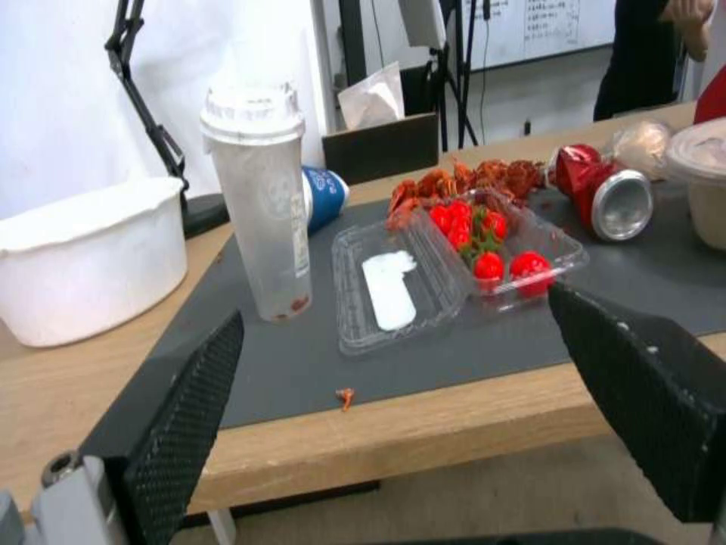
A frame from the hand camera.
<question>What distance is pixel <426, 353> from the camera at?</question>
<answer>Around 281 mm.</answer>
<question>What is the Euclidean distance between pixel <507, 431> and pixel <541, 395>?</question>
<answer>Around 30 mm.</answer>
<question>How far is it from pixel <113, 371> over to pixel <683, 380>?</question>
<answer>Around 402 mm.</answer>
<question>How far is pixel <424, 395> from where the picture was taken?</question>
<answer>Around 248 mm.</answer>
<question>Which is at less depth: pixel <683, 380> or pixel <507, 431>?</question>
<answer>Pixel <683, 380>.</answer>
